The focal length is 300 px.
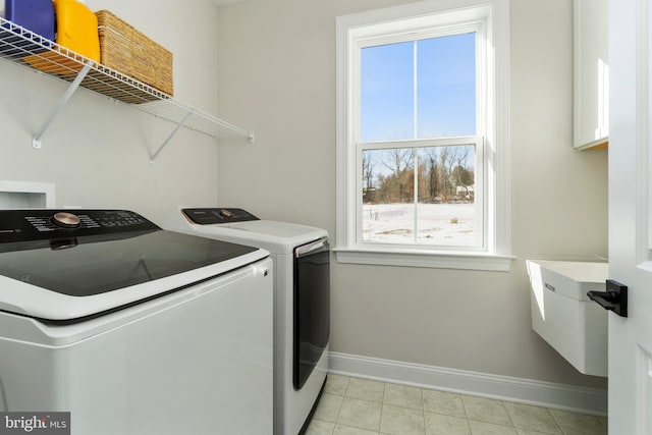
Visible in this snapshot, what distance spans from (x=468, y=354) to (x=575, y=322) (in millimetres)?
710

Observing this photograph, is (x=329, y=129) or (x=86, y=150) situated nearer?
(x=86, y=150)

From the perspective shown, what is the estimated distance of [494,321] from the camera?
1850 mm

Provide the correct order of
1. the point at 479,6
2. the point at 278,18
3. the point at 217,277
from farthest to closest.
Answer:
the point at 278,18 > the point at 479,6 > the point at 217,277

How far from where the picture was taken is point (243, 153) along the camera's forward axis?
7.55 feet

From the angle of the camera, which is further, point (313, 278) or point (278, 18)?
point (278, 18)

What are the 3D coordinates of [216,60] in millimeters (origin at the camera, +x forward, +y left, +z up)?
(2344, 858, 1229)

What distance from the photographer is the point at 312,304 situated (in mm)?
1557

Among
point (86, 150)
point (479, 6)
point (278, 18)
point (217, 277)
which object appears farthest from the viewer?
point (278, 18)

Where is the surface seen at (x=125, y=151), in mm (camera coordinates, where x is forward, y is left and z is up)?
(1599, 1070, 354)

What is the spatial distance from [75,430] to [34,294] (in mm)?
222

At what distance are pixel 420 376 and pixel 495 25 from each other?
2237mm

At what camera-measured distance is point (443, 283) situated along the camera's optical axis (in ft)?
6.32

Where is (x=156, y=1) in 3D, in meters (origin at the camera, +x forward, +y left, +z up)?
(1.76, 1.00, 1.27)

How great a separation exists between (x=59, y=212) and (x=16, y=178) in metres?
0.31

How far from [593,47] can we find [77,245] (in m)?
2.38

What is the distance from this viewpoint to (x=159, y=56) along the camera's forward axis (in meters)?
1.43

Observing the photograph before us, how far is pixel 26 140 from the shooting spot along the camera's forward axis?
3.89 ft

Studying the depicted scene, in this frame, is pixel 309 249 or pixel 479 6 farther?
pixel 479 6

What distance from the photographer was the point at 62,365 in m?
0.44

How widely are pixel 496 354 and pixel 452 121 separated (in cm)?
152

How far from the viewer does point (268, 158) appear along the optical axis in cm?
224

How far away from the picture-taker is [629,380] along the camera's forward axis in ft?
2.48
